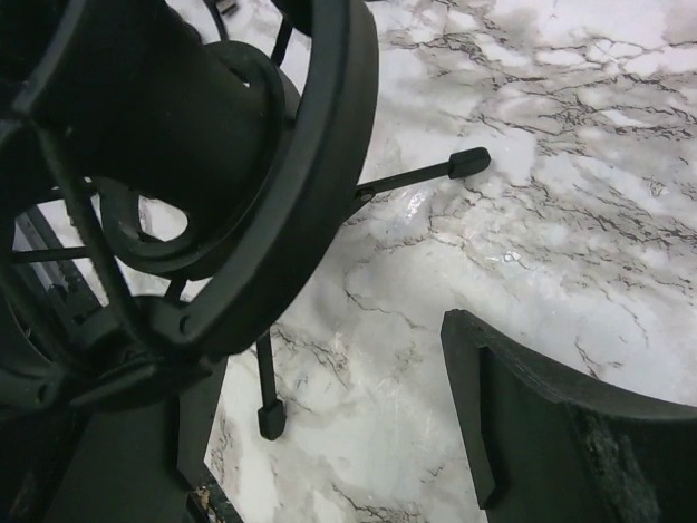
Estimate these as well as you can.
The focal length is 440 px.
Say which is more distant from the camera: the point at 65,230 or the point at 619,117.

the point at 65,230

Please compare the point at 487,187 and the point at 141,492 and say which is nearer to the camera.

the point at 141,492

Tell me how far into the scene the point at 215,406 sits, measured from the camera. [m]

0.135 m

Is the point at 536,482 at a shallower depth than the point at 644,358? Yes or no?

yes

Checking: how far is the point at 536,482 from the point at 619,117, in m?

0.194 m

